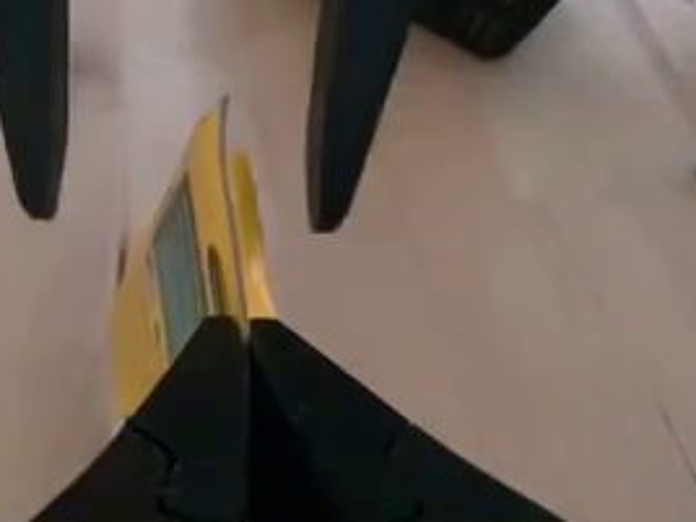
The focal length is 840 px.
Depth estimate for the spot at (416, 357), please.
Answer:
26.3 cm
Is the spot at (1, 414) nearer the camera than the spot at (344, 344), or is it the reverse?
Answer:
The spot at (1, 414)
Report the depth value at the spot at (336, 261).
Answer:
27.6 cm
What distance separates the spot at (183, 115) from the camera?
Answer:
29.4 cm
The spot at (619, 302): less than 18 cm from camera?
Answer:
No
Where along the depth axis is the spot at (79, 370), counting from the camera?
Answer:
22.1 cm
How far is the spot at (79, 370) from the spot at (619, 302)?
Answer:
18.2 cm
